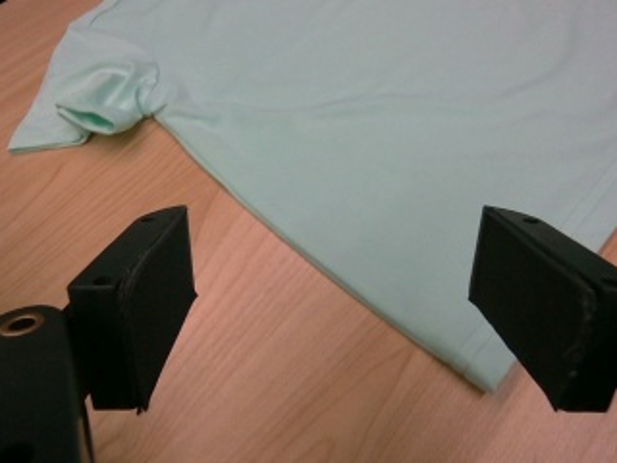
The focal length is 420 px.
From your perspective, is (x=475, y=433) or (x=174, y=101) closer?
(x=475, y=433)

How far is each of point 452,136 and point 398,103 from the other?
0.039m

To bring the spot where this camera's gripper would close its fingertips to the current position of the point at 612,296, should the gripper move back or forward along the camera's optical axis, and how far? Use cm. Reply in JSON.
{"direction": "back", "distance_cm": 4.4}

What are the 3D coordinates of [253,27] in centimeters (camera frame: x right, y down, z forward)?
(-4.1, -15.1, 30.9)

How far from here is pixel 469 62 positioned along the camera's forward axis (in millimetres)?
259

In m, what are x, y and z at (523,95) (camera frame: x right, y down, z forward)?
(0.122, -0.078, 0.240)

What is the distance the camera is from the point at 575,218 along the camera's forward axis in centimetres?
19.6

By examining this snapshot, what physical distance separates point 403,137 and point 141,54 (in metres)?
0.210

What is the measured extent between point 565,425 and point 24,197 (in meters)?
0.298

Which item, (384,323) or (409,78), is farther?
(409,78)

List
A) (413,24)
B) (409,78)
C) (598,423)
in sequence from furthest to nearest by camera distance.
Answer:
(413,24) > (409,78) > (598,423)

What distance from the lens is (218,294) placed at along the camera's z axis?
0.653ft

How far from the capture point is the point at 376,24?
0.292m

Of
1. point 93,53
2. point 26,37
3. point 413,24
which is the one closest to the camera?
point 413,24

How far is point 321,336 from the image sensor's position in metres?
0.182

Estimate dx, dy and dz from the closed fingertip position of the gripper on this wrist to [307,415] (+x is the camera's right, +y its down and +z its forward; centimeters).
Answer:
(-0.8, 7.1, 5.5)

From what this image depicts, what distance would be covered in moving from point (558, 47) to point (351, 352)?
0.226m

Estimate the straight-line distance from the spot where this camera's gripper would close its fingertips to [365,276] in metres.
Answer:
0.087

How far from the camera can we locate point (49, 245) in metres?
0.227

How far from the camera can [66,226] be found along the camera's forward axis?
233 mm

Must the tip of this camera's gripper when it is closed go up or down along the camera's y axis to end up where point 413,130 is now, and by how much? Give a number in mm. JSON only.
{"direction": "up", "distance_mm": 59}

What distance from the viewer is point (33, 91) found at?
0.306 meters

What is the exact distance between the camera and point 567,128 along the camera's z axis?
0.224 meters

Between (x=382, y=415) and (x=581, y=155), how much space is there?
0.537ft

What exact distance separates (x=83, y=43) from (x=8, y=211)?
0.528 ft

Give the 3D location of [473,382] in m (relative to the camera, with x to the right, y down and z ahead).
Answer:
(0.065, 0.059, 0.165)

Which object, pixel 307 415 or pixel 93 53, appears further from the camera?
pixel 93 53
